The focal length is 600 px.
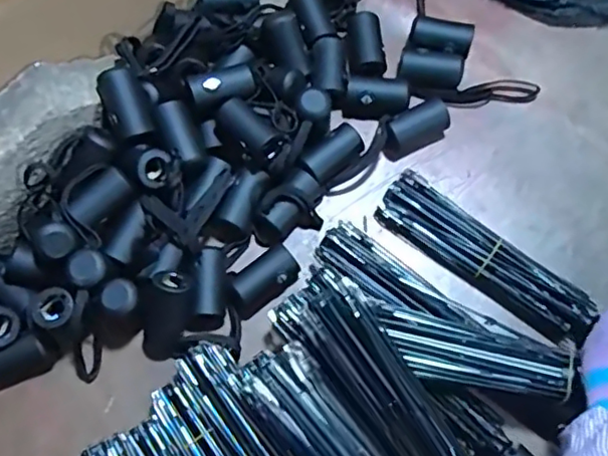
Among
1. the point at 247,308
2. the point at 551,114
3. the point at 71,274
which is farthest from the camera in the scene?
the point at 551,114

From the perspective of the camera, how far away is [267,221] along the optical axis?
537mm

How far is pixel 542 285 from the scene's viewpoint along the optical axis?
1.657 feet

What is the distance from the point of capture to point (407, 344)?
1.546 ft

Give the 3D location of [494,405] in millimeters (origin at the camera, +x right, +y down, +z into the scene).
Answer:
(158, 147, 495)

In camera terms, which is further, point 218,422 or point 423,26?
point 423,26

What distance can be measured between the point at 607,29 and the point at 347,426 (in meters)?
0.470

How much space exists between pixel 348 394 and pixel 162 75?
324mm

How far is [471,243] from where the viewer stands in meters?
0.530

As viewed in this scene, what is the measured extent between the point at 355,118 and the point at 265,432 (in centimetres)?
30.6

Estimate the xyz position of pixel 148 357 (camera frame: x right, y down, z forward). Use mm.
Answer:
(-137, 114, 533)

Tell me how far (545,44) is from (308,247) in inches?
12.56

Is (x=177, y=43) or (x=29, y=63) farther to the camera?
(x=177, y=43)

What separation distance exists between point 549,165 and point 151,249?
0.380 meters

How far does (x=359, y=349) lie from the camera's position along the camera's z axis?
451 millimetres

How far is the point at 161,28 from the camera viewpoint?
2.004 feet

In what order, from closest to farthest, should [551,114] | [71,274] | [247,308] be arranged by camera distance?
[71,274] → [247,308] → [551,114]

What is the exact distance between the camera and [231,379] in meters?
0.485

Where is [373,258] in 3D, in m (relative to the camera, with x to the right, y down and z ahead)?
(0.061, 0.027, 0.525)

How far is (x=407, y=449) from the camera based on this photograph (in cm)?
43.7

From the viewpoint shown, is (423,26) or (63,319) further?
(423,26)

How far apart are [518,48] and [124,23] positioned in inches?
15.21

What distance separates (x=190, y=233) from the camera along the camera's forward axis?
52.3 centimetres
